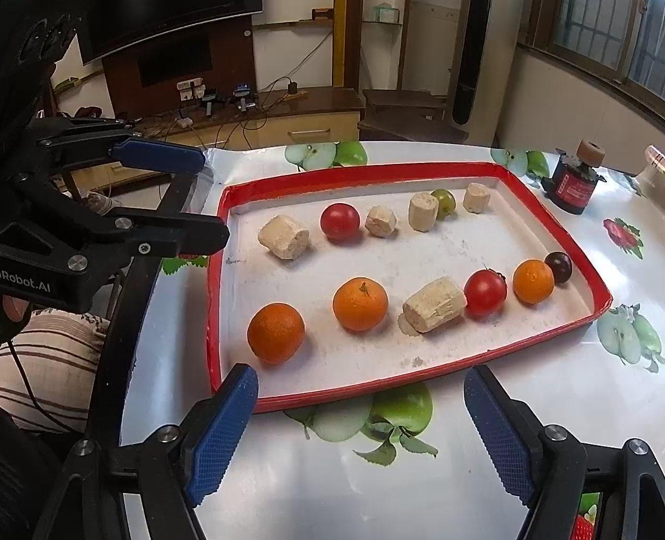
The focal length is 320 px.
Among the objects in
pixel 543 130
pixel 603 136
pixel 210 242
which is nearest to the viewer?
pixel 210 242

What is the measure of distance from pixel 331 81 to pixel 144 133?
124.1cm

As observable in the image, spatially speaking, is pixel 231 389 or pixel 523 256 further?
pixel 523 256

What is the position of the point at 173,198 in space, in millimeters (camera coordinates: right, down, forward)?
(-179, -81, 325)

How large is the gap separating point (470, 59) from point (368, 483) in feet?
6.54

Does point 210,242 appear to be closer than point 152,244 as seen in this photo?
No

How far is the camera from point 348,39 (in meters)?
1.60

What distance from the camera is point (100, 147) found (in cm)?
13.8

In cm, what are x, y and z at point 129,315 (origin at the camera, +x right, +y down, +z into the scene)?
(-16.5, 3.4, 22.2)

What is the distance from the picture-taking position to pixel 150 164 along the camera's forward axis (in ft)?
0.55

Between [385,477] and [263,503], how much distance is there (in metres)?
0.07

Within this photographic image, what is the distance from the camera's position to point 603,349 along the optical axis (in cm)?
18.9

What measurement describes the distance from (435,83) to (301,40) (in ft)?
3.11

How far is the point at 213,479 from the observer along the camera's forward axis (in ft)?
0.23

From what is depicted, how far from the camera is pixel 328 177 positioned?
0.30 metres

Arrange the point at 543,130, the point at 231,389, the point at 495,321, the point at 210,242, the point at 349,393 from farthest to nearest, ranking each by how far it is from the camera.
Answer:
1. the point at 543,130
2. the point at 495,321
3. the point at 349,393
4. the point at 210,242
5. the point at 231,389

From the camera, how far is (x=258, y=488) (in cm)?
14.6

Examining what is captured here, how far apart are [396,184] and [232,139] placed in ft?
5.21

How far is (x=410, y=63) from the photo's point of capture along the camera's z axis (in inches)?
69.36

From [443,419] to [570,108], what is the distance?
1833 millimetres

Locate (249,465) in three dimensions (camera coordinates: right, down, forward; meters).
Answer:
(-0.050, 0.110, 0.155)

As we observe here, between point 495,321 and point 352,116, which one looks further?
point 352,116

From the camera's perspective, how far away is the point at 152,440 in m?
0.07
